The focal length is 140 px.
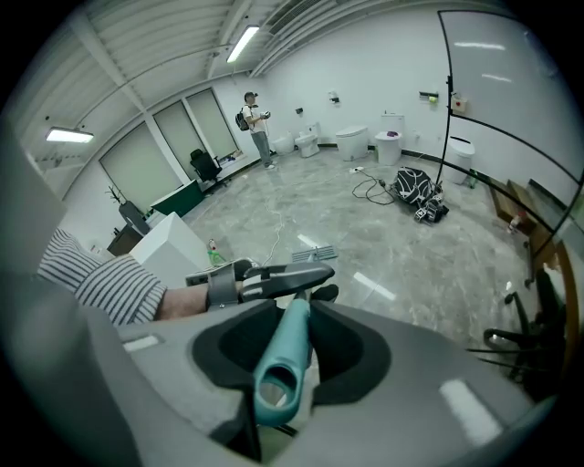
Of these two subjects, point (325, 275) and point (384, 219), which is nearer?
point (325, 275)

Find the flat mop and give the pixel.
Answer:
[278,369]

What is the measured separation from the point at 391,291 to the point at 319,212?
92.9 centimetres

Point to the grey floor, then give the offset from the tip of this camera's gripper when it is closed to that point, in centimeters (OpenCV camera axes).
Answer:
(411, 246), offset (86.1, 5.0, 71.1)

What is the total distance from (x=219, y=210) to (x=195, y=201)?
132.4cm

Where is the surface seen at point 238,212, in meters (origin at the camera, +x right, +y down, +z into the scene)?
(-0.777, -0.281, 1.900)

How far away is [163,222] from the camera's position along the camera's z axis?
109.2 cm

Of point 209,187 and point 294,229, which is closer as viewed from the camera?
point 294,229

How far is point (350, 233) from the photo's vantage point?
106.8 cm

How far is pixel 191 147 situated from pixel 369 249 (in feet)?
14.470

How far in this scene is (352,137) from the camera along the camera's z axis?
6.012 feet

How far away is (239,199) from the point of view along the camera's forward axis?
2.259 metres

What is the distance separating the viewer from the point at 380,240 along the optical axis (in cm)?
94.2

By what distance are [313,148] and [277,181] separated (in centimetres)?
139.5

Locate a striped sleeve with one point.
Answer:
(100, 283)

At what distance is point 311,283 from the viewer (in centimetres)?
14.8

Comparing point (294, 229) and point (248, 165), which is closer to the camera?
point (294, 229)

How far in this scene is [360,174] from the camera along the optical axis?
5.573 feet

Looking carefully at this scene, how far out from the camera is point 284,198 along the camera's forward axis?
5.881 ft

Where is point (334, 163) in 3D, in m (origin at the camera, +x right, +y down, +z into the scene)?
(0.723, -1.195, 2.201)
